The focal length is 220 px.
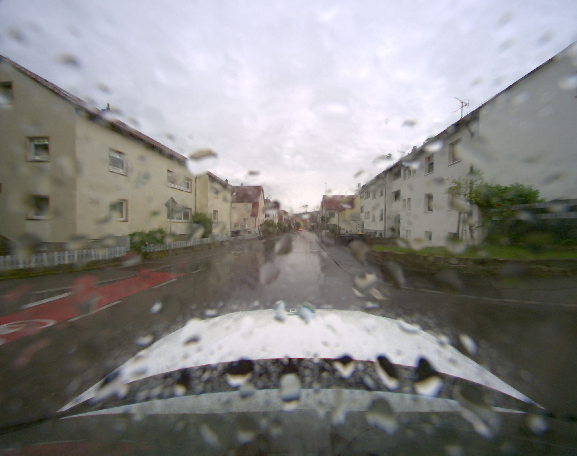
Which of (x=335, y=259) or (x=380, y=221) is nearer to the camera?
(x=335, y=259)

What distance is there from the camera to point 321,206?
7256cm

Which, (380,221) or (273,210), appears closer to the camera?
(380,221)

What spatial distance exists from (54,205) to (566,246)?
2079 centimetres

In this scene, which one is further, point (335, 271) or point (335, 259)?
point (335, 259)

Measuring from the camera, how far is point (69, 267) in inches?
272

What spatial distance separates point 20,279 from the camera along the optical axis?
610 centimetres

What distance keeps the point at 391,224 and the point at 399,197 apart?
2.73 metres

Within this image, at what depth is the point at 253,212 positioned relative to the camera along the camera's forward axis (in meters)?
42.7

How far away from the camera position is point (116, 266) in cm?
816

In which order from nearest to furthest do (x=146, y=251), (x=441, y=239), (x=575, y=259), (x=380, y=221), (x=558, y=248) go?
(x=575, y=259), (x=558, y=248), (x=146, y=251), (x=441, y=239), (x=380, y=221)

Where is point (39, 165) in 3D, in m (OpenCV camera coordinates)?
(-12.38, -2.97, 10.57)

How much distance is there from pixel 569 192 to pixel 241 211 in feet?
131

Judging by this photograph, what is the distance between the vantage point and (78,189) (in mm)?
10576

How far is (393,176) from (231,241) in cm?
1743

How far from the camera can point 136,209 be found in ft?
46.5

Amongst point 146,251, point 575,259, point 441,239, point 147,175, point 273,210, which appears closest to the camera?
point 575,259

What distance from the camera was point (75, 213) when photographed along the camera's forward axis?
34.5ft

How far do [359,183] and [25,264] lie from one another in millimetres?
43436

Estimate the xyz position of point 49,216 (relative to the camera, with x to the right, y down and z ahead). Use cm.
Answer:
(-1214, -52, 1080)

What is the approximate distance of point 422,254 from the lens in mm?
6769

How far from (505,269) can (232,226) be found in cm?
2810

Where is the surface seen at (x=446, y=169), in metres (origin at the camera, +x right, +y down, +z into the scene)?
(9.55, -3.51, 13.35)
